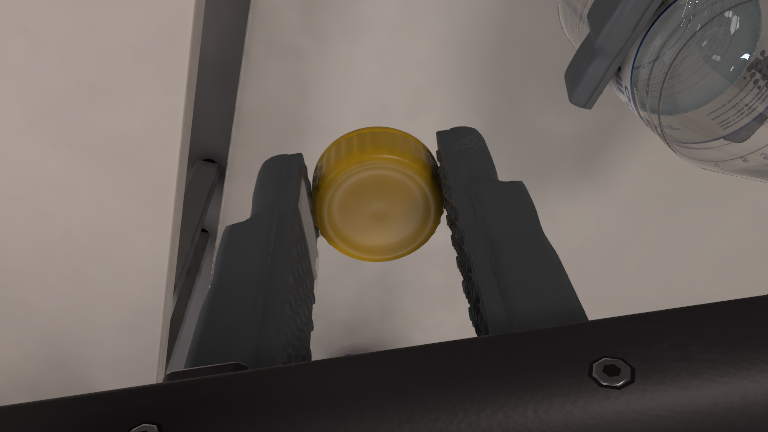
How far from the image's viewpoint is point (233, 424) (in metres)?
0.072

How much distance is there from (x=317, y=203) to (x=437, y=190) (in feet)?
0.090

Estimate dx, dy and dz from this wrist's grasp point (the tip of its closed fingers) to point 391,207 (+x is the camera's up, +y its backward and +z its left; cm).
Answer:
(-0.8, 0.9, -0.4)

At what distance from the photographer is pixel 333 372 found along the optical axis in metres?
0.076

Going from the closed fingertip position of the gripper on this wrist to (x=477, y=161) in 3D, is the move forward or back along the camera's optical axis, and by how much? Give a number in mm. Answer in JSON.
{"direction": "back", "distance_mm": 23}

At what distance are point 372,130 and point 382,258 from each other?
0.101 feet

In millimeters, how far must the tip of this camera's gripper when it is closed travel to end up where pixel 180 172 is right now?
203

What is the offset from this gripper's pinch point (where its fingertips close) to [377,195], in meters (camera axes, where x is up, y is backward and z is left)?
(-0.005, 0.011, -0.001)

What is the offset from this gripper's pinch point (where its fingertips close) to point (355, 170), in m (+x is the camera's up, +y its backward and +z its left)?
(0.001, 0.015, 0.004)

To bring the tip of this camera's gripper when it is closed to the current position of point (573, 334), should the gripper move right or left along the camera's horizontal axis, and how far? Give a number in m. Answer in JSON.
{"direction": "right", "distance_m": 0.024}

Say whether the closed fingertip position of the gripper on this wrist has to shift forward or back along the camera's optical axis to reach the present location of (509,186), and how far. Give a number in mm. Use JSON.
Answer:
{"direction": "back", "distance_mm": 34}

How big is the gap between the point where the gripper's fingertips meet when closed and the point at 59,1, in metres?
0.204

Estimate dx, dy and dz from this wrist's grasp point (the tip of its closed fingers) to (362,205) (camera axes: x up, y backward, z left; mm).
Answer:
(-7, 10, 3)

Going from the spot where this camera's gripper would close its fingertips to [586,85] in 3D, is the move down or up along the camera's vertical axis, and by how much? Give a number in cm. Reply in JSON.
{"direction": "up", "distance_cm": 4.3}

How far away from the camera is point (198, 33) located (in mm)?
313

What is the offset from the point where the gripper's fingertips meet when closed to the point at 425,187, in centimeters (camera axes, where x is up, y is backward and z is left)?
(-0.3, 1.2, -1.2)

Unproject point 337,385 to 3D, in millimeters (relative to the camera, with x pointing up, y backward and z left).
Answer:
(-19, -74, 5)

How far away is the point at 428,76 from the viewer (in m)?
0.367

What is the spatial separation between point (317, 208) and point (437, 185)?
0.028 m

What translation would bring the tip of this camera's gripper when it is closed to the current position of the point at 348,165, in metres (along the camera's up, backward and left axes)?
(0.002, 0.016, 0.006)
